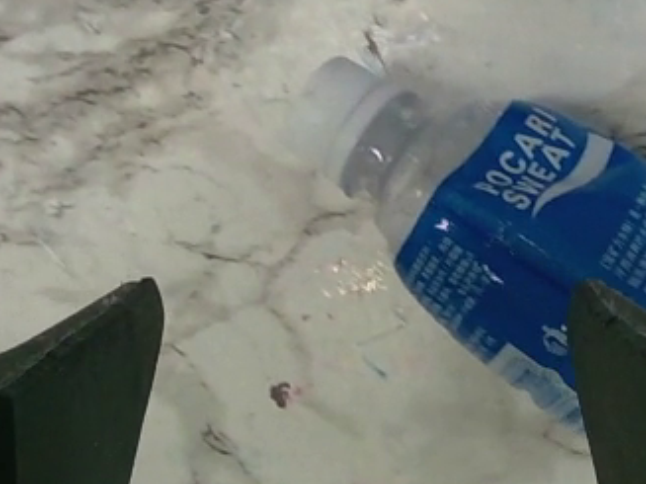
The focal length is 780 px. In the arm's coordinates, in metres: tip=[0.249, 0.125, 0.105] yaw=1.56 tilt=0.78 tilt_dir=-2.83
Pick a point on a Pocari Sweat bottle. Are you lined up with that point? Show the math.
Pocari Sweat bottle: at (510, 204)
Going straight down, the gripper lands at: (410, 263)
Error right in the picture: about 0.023 m
Error up in the picture: about 0.014 m
Picture right, in the arm's axes = (cos(yaw), sin(yaw)) = (cos(1.56), sin(1.56)) = (0.011, 1.000)
Picture up, in the arm's axes = (-sin(yaw), cos(yaw)) = (-1.000, 0.011)
Move = error right * picture right + error up * picture up = 0.023 * (0.011, 1.000) + 0.014 * (-1.000, 0.011) = (-0.014, 0.023) m
Target = tip + move = (0.249, 0.125) + (-0.014, 0.023) = (0.235, 0.148) m
Distance to move = sqrt((-0.014)^2 + 0.023^2) = 0.027 m
Lined up (within 0.02 m)? 0.027 >= 0.02, so no
